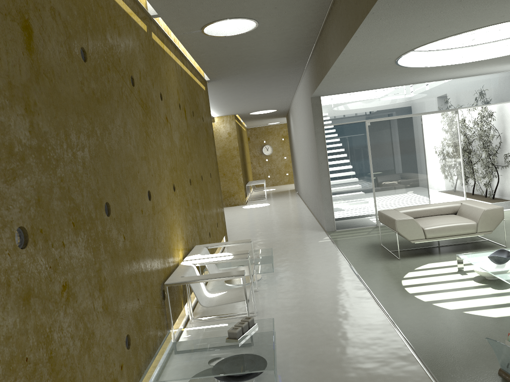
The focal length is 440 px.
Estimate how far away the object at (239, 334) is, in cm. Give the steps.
Edges: (226, 342), (254, 321)
Real span ~ 27.8 cm
Apparent span = sqrt((254 - 226)**2 + (342 - 321)**2) = 35 px
Depth = focal length * real span / apparent span = 440 * 27.8 / 35 = 349.5 cm
